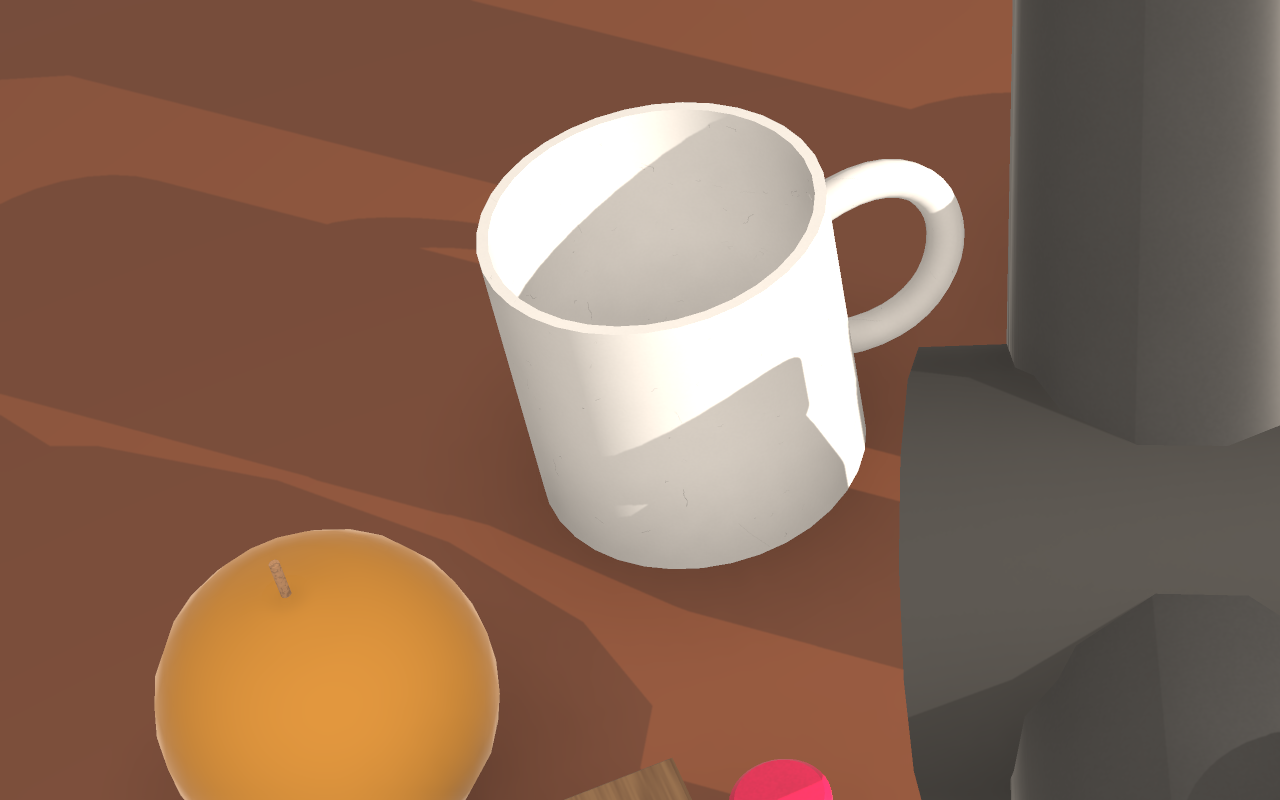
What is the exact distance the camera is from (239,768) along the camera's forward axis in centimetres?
58.5

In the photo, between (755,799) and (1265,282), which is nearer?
(1265,282)

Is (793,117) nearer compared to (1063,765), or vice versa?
(1063,765)

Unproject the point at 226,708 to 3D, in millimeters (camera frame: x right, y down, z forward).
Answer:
(-92, 69, 585)

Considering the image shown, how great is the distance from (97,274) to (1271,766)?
487mm

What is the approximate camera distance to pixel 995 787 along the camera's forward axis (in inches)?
18.47

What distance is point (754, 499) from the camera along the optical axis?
667mm

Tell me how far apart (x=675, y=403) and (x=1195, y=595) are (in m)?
0.21

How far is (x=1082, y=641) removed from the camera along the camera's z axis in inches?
17.69

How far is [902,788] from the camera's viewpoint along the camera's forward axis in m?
0.62

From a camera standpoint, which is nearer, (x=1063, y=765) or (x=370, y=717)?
(x=1063, y=765)

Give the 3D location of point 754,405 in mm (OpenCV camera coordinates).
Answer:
(28, 1, 647)

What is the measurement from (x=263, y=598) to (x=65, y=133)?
12.81 inches

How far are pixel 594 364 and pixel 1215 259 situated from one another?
0.712ft

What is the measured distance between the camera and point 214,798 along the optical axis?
0.59m

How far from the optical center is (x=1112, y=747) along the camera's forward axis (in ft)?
1.42

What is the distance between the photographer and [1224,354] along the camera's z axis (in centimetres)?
44.9

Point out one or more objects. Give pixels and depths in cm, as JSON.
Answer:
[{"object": "mug", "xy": [721, 383], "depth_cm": 63.8}]
